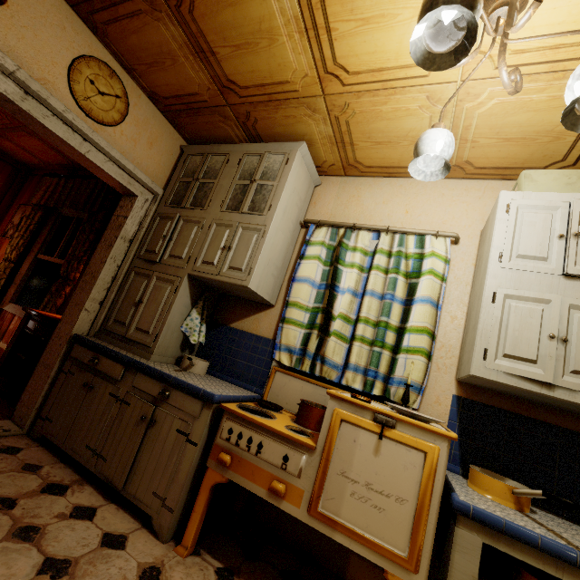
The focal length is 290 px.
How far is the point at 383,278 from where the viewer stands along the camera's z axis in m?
2.25

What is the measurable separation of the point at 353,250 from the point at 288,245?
573 mm

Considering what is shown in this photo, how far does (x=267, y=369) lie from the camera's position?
237 cm

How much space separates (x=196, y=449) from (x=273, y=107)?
8.05 ft

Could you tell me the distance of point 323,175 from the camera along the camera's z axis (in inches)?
112

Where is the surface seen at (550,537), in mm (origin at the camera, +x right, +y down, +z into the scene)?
(999, 951, 1112)

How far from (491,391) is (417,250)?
41.3 inches

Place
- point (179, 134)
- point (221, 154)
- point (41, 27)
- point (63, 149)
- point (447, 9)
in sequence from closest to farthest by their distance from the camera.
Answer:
point (447, 9), point (41, 27), point (63, 149), point (221, 154), point (179, 134)

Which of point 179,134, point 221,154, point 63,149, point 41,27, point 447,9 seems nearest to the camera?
point 447,9

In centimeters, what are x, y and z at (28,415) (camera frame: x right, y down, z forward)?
(-202, 97, 224)

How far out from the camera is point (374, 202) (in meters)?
2.56

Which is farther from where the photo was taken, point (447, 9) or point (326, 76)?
point (326, 76)

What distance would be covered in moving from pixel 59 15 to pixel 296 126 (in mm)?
1729

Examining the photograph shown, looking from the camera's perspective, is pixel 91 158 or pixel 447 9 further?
pixel 91 158

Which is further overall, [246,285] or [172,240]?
[172,240]

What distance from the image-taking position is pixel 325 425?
1514 mm

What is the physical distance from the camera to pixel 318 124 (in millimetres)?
2281

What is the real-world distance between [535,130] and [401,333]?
151 cm

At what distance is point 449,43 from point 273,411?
2092mm

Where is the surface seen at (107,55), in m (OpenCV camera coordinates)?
(-1.41, -1.81, 2.24)

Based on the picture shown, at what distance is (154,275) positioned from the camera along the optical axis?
2.48 meters

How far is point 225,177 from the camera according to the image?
103 inches

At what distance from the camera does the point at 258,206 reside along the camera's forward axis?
7.72ft
